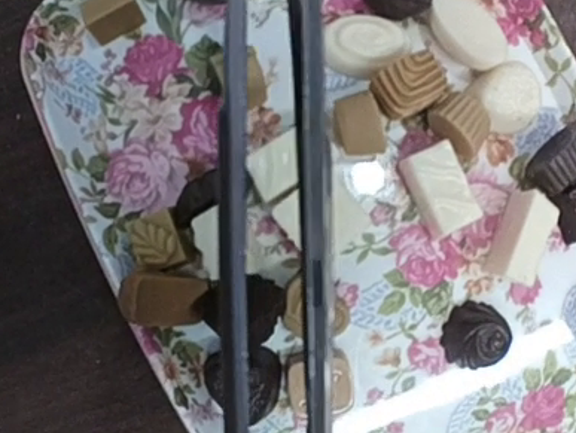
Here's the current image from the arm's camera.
Does the gap between the lens and the spot at <91, 23> exceed 300 millimeters?
nope
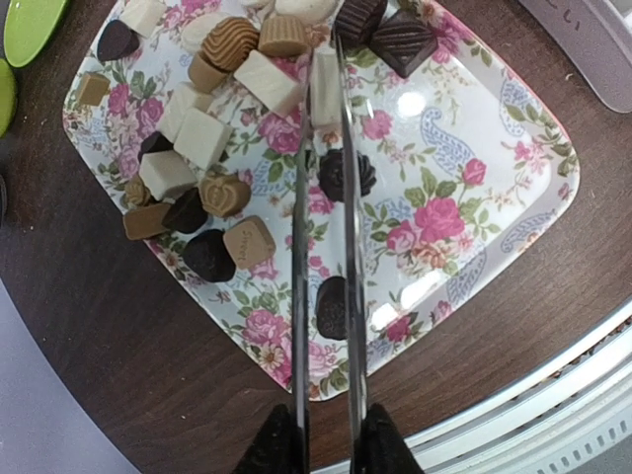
Does the gap between the lens and the spot at <359, 27> exceed 60 millimeters?
yep
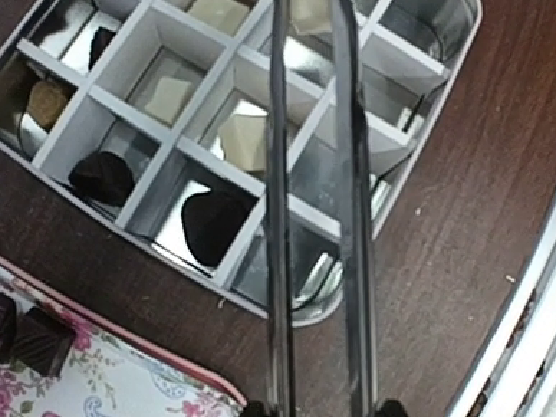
Does the gap between the lens and the spot at <128, 12> exceed 400 millimeters?
nope
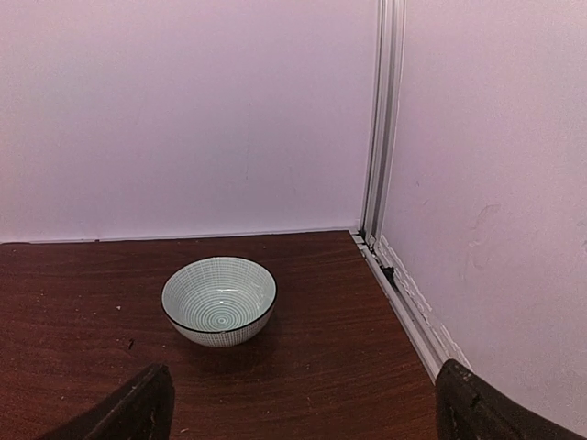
Does the gap between the lens and the spot at <358, 34> exceed 700 millimeters?
nope
